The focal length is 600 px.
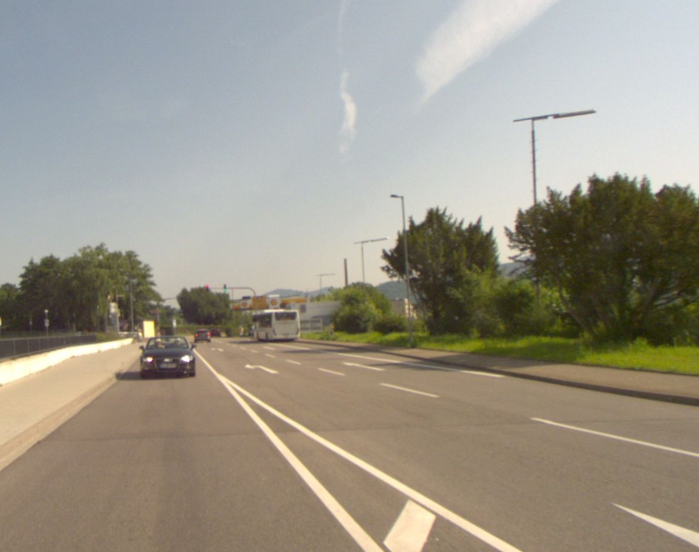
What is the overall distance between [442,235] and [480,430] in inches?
1099

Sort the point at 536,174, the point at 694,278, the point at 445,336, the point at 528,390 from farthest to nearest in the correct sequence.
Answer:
the point at 445,336
the point at 536,174
the point at 694,278
the point at 528,390

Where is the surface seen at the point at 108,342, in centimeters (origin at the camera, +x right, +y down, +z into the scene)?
(-1848, 505, 4283)

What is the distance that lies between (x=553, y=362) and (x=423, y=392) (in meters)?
6.65

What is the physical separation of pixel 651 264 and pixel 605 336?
2.58 metres

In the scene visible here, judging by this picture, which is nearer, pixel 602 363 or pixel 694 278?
pixel 602 363

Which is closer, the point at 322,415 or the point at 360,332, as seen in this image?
the point at 322,415

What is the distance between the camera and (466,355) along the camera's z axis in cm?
2624

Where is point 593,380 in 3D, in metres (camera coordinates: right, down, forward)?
(5.36, 2.57, 16.35)

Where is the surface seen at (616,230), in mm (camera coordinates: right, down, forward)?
(7660, -1262, 22173)

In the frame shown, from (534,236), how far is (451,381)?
920cm

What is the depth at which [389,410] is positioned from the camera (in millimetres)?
12039

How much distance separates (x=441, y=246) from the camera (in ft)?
115

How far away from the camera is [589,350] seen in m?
22.3

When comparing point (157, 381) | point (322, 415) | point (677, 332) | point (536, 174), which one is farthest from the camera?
point (536, 174)

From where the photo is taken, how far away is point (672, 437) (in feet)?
32.2

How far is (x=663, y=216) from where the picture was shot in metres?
22.1

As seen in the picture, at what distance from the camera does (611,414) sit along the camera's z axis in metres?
12.1

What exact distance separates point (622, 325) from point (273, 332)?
36449 millimetres

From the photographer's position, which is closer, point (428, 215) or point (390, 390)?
point (390, 390)

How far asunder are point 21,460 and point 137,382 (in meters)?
11.1

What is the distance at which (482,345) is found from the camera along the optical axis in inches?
1130

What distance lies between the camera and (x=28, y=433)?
27.0 ft
